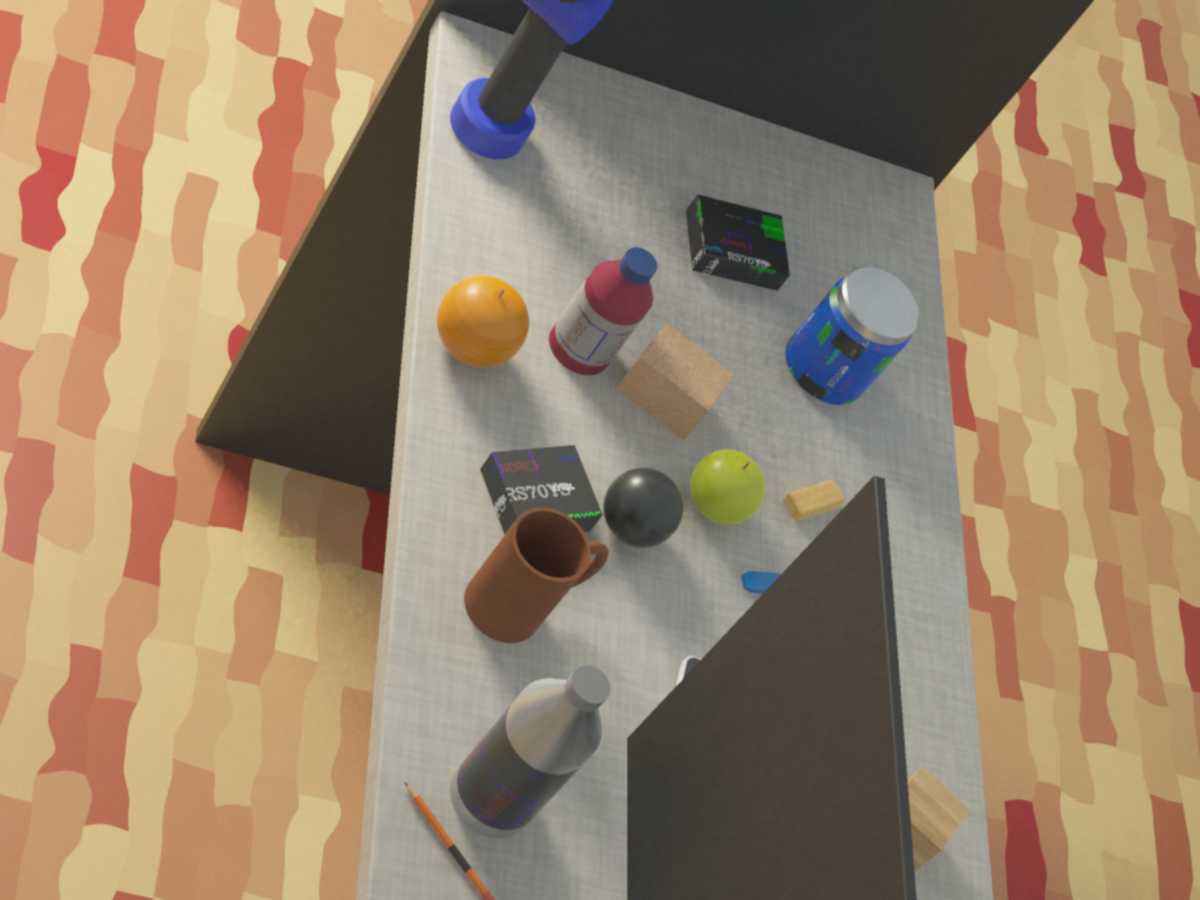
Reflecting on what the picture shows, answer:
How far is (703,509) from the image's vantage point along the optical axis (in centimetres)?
207.6

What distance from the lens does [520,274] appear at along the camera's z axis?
2.166m

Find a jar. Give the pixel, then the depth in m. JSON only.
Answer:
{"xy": [852, 335], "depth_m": 2.165}

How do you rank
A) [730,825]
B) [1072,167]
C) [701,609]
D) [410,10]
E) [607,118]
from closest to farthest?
[730,825]
[701,609]
[607,118]
[410,10]
[1072,167]

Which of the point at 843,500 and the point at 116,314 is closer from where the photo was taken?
the point at 843,500

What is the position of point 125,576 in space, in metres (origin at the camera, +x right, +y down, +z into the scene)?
(-0.528, 0.141, 2.728)

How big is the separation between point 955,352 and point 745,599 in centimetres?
151.6

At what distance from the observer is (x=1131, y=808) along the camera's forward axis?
10.416 ft

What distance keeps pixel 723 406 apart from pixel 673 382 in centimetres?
9.4

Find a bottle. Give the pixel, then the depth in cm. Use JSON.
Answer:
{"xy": [604, 313], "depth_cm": 206.8}

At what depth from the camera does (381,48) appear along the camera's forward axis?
335.6cm

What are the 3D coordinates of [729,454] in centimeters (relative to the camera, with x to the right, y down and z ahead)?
(11.0, 0.4, 207.7)

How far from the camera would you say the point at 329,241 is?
257.6 centimetres

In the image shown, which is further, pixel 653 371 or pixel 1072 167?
pixel 1072 167

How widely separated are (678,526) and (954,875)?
0.363 m

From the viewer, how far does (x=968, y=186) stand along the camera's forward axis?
12.237 feet

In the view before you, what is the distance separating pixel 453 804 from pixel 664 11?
2.756ft

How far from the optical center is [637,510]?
78.74 inches

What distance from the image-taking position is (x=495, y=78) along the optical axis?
7.156 feet
